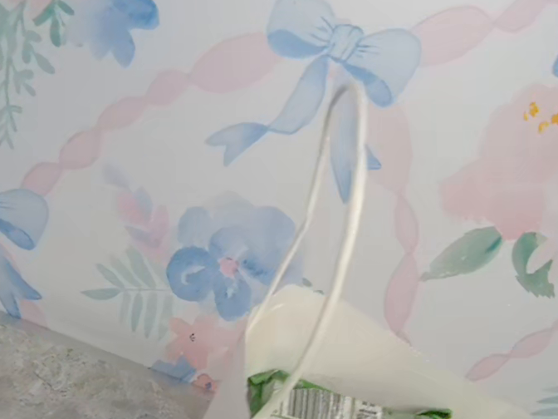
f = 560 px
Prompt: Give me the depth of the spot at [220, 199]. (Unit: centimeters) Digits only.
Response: 58.5

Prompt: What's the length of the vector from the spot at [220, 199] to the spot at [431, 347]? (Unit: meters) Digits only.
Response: 0.307

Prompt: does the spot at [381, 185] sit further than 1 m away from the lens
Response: No.

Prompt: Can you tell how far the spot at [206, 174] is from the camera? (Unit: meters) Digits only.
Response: 0.573

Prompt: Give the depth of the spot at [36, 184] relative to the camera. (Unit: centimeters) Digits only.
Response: 55.5

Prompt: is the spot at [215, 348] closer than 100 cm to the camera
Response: Yes.

